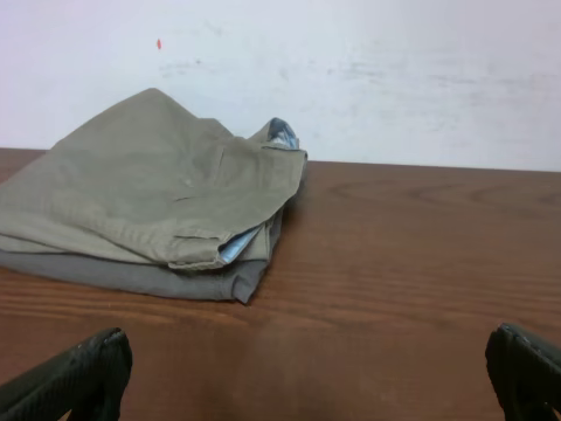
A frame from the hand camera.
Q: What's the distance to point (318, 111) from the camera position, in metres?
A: 0.572 m
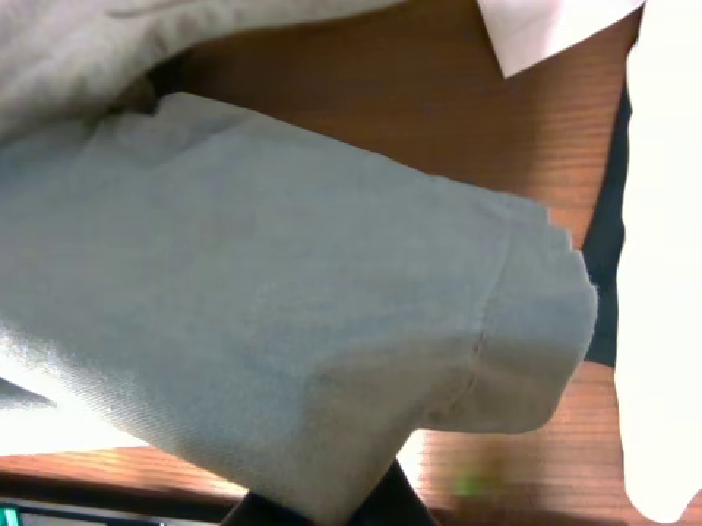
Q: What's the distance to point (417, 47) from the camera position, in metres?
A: 0.266 m
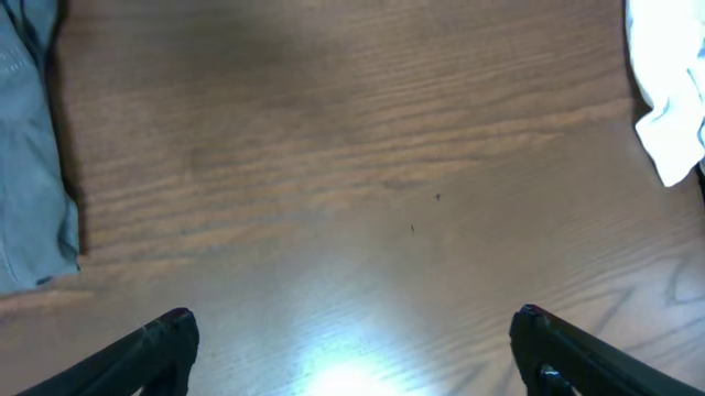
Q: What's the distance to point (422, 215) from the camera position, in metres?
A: 0.329 m
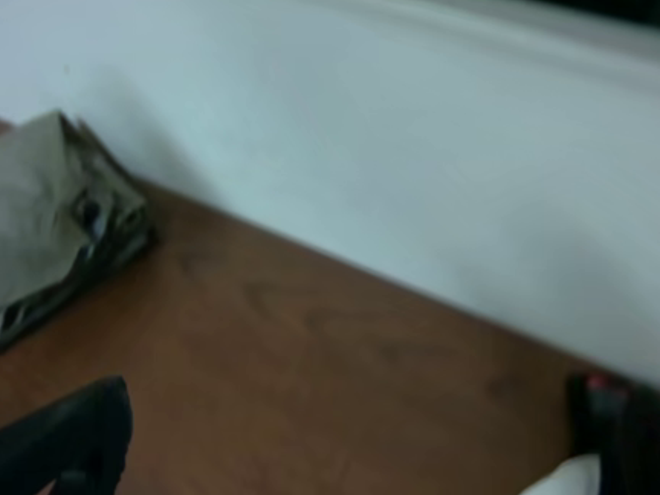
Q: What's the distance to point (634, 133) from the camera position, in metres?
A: 0.384 m
